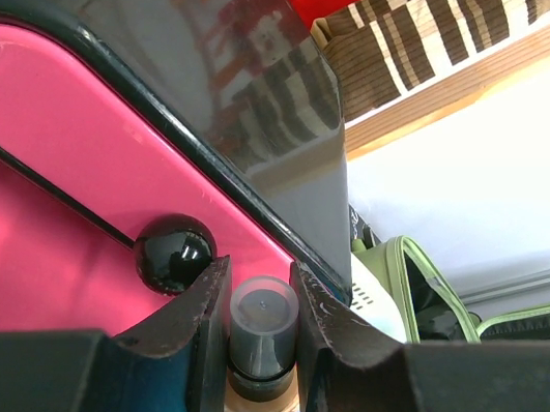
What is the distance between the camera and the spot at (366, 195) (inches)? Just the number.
30.5

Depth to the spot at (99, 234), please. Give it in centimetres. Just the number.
21.1

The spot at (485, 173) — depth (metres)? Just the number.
0.710

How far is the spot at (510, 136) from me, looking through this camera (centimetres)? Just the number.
64.9

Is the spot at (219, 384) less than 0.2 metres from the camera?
yes

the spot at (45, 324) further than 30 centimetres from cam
no

